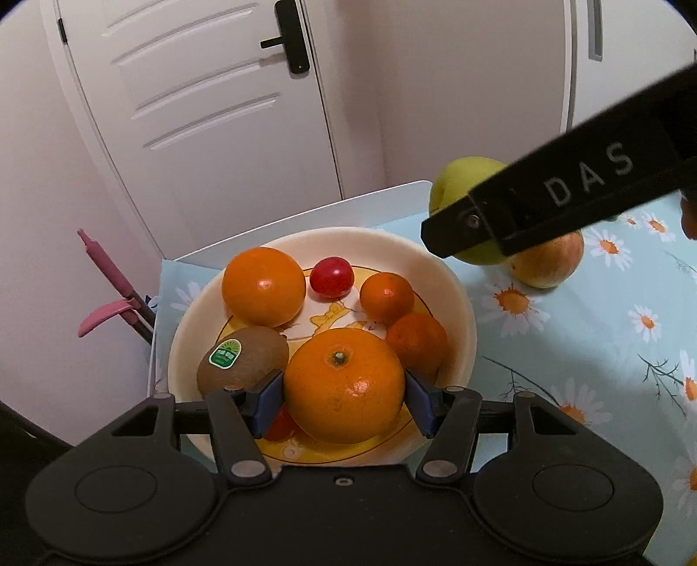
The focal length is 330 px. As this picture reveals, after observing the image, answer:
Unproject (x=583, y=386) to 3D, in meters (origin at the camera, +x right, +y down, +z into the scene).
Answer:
(0.160, 0.057, 0.168)

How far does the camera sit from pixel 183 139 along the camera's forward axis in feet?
2.92

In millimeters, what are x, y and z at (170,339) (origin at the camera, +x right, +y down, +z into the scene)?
(-124, 27, 208)

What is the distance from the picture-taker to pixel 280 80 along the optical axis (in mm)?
861

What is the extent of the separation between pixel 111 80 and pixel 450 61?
993mm

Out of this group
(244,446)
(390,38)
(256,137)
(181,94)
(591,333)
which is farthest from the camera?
(256,137)

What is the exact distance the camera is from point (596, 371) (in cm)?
17.2

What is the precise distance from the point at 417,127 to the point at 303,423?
91.6cm

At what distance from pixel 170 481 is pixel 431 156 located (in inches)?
36.69

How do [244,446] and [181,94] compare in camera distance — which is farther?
[181,94]

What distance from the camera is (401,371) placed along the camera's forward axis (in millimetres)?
137

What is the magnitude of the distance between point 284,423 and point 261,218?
1139 millimetres

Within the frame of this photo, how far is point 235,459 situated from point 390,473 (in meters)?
0.03

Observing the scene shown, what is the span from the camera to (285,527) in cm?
4.5

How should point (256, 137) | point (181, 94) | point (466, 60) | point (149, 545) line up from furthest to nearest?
1. point (256, 137)
2. point (181, 94)
3. point (466, 60)
4. point (149, 545)

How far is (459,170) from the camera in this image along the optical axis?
0.13 m

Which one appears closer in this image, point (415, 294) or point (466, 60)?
point (415, 294)

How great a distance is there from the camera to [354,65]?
2.903 ft

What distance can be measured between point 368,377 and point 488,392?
0.10 metres

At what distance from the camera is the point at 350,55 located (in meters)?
0.85

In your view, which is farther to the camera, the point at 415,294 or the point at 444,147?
the point at 444,147

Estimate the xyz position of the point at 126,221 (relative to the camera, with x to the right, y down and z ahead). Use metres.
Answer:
(-0.804, -0.295, 0.986)

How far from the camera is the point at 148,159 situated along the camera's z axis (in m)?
0.89
